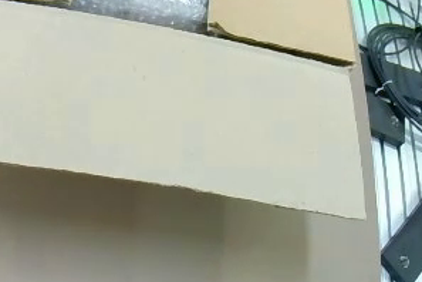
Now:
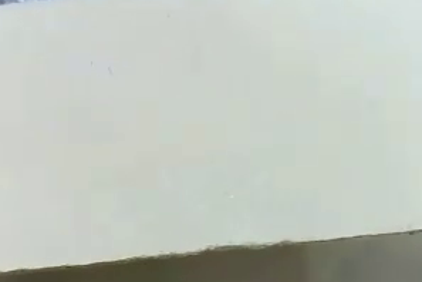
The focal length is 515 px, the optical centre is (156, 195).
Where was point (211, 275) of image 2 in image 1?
[164, 206]
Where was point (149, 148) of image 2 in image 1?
[156, 128]
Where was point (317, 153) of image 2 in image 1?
[242, 153]
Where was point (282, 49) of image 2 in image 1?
[241, 89]
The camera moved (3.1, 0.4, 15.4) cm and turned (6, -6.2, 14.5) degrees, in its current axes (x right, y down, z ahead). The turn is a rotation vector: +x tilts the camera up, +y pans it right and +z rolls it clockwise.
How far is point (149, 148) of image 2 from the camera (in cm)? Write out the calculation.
Match in image 1: (156, 128)
Lens distortion: small
With the camera's turn undone = (156, 128) rotated by (-6, 6.2, -14.5) degrees = (201, 177)
Disparity in x = 201 − 149 = 52 px
Pixels from centre = 201 − 156 = 45 px
Depth = (focal length × move right − pixels from centre × move ahead) / disparity = (515 × 3.1 − 45 × 15.4) / 52 = (1596.5 − 693) / 52 = 903.5 / 52 = 17.4 cm
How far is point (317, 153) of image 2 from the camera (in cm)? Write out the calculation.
Match in image 1: (242, 153)
Lens distortion: too large to triangulate
Depth ≈ 17.3 cm
